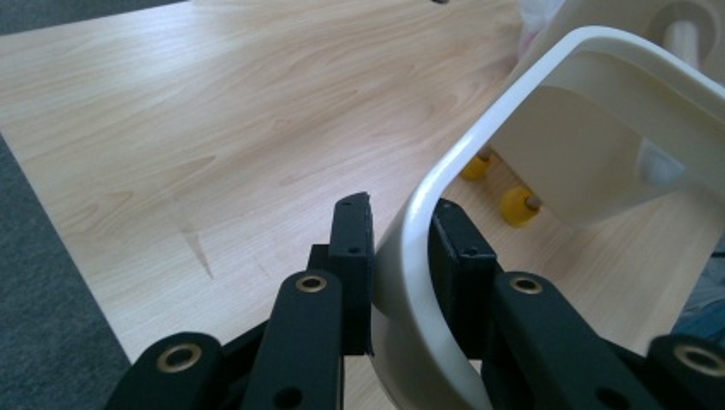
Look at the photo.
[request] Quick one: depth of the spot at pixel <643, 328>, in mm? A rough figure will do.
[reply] Approximately 382 mm.
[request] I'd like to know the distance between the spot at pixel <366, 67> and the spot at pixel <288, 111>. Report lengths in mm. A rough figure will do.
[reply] Roughly 124 mm.
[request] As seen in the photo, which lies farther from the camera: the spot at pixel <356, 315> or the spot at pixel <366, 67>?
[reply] I think the spot at pixel <366, 67>.
